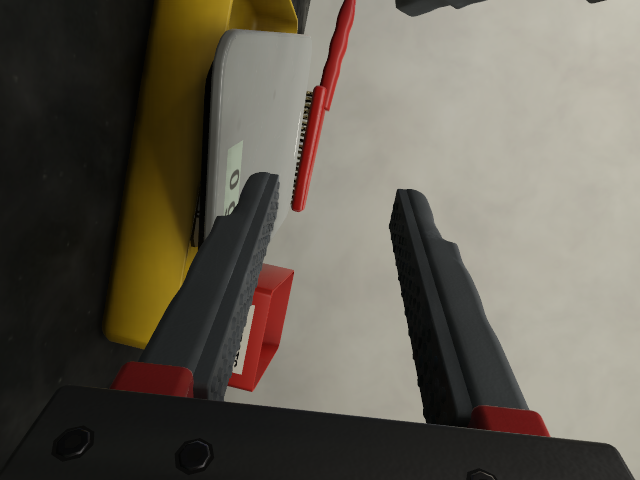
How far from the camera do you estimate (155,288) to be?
0.25 metres

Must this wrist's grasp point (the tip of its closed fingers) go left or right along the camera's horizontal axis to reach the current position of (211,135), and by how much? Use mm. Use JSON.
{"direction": "left", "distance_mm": 57}

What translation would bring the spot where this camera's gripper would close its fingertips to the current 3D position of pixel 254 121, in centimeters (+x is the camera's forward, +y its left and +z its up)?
(8.9, 4.5, 5.5)

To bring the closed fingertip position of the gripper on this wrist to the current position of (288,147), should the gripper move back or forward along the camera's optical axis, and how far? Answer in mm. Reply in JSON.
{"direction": "forward", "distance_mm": 206}

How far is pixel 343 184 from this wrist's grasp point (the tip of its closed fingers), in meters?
0.96

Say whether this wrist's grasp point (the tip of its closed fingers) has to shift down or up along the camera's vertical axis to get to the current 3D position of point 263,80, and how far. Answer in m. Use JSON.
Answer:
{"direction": "up", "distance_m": 0.079}

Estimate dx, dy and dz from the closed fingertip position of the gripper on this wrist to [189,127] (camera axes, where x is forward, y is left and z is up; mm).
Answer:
(70, 77, 46)

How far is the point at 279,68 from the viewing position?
0.29 m

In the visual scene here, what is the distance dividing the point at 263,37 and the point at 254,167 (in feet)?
0.25

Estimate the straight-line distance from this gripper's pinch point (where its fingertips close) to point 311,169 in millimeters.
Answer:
411

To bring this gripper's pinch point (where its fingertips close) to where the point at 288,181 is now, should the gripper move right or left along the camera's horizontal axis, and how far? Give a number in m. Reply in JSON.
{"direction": "left", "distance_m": 0.036}

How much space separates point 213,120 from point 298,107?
0.19m

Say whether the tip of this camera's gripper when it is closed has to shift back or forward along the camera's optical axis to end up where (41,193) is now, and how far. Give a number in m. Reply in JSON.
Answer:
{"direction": "forward", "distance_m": 0.019}

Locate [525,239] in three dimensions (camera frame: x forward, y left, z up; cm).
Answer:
(108.8, -51.4, 0.1)

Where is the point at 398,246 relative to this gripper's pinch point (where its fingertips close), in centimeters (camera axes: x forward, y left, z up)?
(-2.0, -2.1, -1.7)

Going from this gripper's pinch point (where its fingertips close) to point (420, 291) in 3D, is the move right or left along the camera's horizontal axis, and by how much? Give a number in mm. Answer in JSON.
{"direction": "right", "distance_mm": 20}

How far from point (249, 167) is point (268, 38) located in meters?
0.07

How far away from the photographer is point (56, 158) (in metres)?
0.19

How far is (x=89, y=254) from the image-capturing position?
23.0cm

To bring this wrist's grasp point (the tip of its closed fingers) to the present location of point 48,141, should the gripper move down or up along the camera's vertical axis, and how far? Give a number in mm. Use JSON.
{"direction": "up", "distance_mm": 27}
